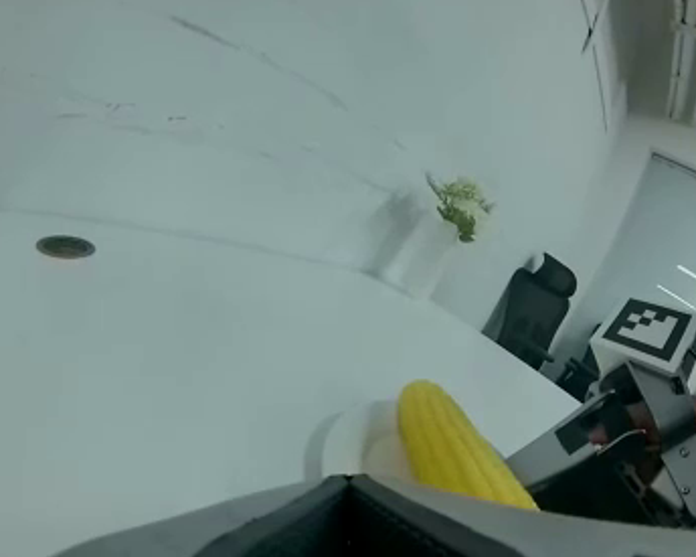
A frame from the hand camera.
* **pixel of the corn:** (x=454, y=444)
* **real distance the point at (x=209, y=341) to the small dark grommet at (x=65, y=248):** 23 cm
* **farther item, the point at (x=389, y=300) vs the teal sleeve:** Not in this picture
